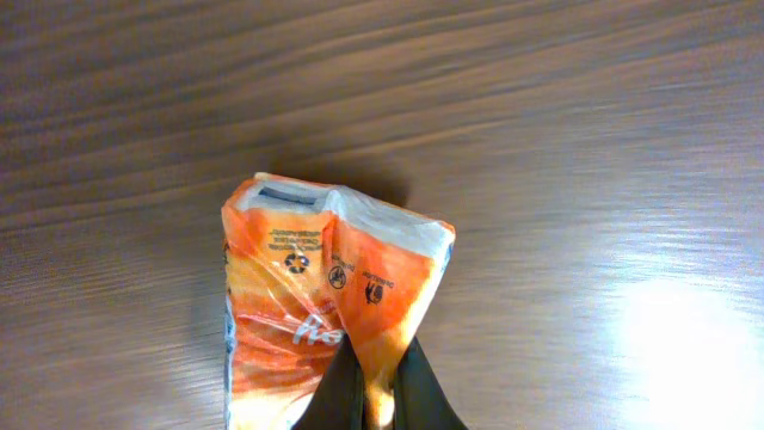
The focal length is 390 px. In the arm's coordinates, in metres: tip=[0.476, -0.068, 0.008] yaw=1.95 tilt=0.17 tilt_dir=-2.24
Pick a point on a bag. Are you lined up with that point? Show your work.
Bag: at (338, 257)
Spot straight below the gripper: (384, 315)
Offset right in the picture ≈ -0.008 m
Offset up in the picture ≈ 0.029 m
Picture right, in the arm's axes = (cos(yaw), sin(yaw)) = (cos(1.95), sin(1.95)) = (-0.370, 0.929)
Picture up, in the arm's axes = (-sin(yaw), cos(yaw)) = (-0.929, -0.370)
Move = offset right · picture right + offset up · picture up = -0.008 · (-0.370, 0.929) + 0.029 · (-0.929, -0.370) = (-0.024, -0.018) m
New position = tip + move = (0.476, -0.068) + (-0.024, -0.018) = (0.452, -0.086) m
Distance to move = √((-0.024)² + (-0.018)²) = 0.030 m
Lined up (within 0.02 m)? 0.030 ≥ 0.02, so no
